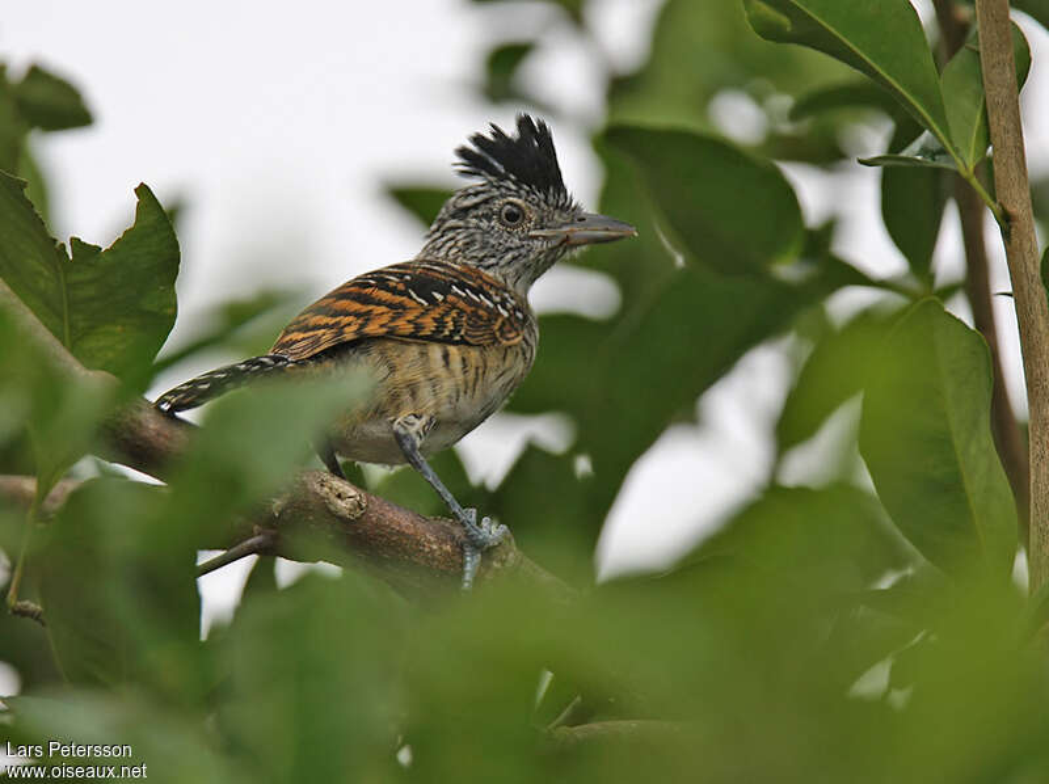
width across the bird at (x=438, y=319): 5.6 cm.
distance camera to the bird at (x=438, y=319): 60.9 cm.
